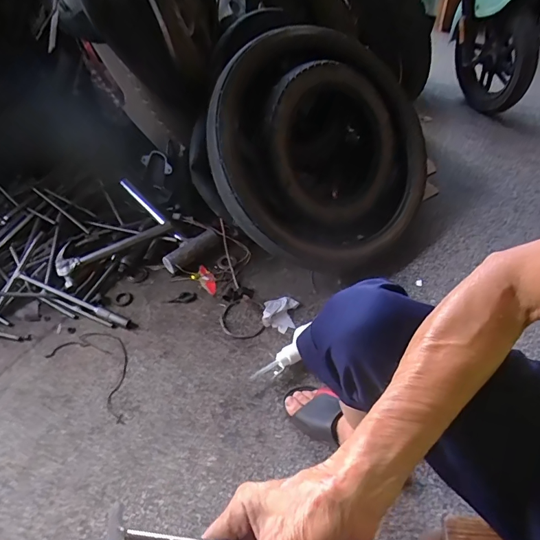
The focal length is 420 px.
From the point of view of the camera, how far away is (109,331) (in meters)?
0.93

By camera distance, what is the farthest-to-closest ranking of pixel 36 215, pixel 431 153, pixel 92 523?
pixel 431 153
pixel 36 215
pixel 92 523

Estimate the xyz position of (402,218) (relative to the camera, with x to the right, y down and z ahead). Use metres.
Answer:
(0.343, -0.132, 1.072)

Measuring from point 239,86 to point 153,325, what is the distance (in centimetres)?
55.0

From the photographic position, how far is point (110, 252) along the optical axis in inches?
41.54

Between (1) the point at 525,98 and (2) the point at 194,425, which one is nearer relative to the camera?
(2) the point at 194,425

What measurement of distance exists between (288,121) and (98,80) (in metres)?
0.69

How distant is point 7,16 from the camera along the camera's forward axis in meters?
1.06

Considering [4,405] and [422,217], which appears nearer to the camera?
[4,405]

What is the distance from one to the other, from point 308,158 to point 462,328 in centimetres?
93.7

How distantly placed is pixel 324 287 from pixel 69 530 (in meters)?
0.69

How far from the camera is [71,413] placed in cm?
80.6

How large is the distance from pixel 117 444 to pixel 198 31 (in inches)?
46.92

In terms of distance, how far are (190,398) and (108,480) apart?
192 millimetres

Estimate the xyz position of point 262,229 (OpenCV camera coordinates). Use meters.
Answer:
(-0.015, -0.085, 0.876)

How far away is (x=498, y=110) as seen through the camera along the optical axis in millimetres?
1710

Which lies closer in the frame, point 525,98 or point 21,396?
point 21,396

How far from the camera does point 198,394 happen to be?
2.688 ft

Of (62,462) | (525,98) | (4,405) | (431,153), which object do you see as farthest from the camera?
(525,98)

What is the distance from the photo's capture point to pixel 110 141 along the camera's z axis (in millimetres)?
1191

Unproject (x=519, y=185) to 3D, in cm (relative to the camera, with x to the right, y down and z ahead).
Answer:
(77.7, -26.4, 129.5)

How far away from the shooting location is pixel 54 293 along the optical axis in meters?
0.97

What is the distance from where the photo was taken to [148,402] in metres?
0.81
